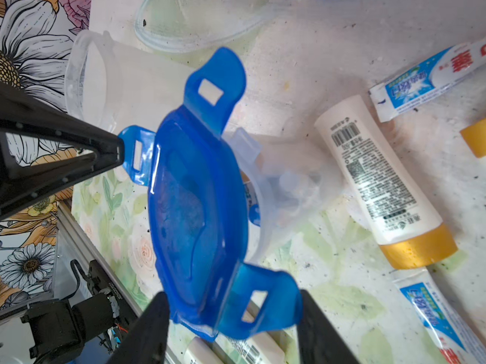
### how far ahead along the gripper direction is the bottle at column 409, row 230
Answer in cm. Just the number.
7.0

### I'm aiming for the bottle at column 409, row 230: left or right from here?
right

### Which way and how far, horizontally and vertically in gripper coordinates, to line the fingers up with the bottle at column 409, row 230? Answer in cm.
right 12.1 / down 2.9

